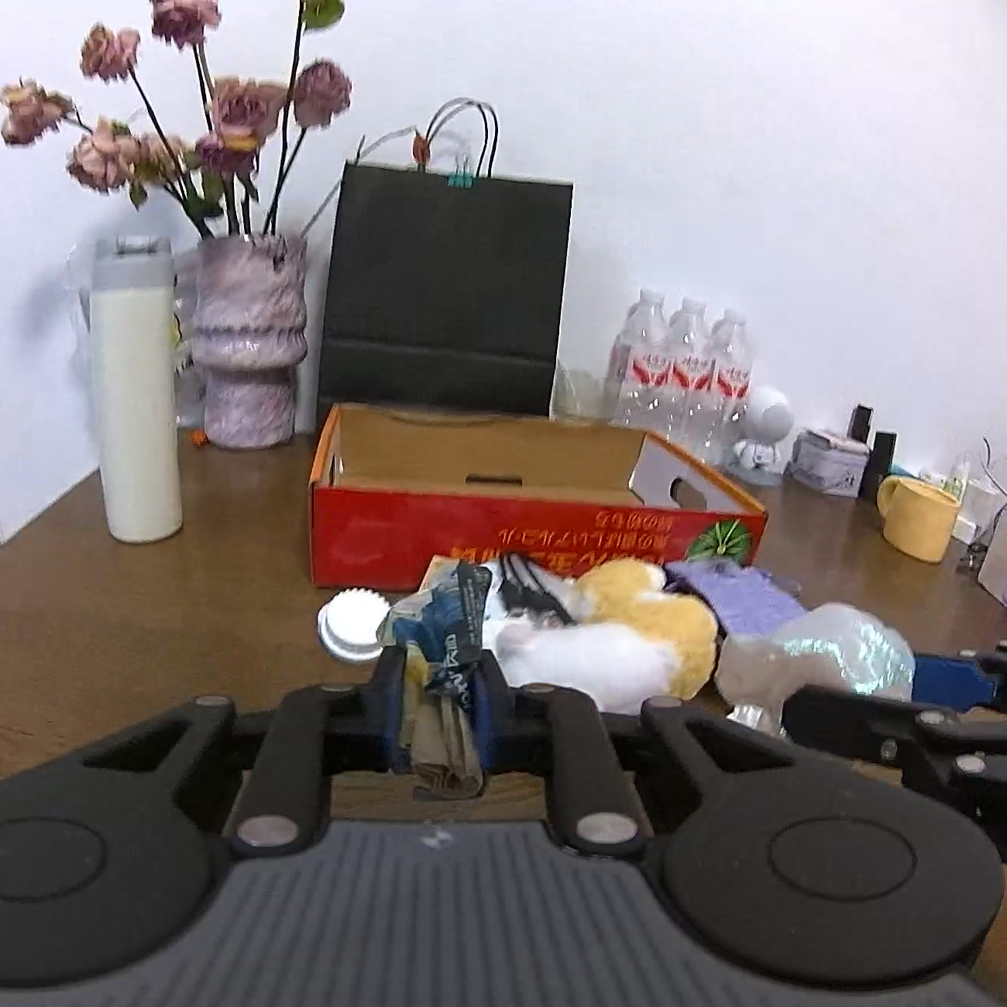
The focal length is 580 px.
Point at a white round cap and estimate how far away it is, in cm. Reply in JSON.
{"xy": [354, 624], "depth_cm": 30.3}
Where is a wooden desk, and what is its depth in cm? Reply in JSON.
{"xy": [94, 620], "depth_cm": 30.5}
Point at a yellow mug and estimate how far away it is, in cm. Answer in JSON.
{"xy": [918, 516], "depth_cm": 50.9}
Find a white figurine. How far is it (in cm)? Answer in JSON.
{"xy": [763, 434], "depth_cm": 69.8}
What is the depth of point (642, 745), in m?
0.091
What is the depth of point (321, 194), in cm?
61.2
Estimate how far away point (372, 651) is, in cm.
30.2
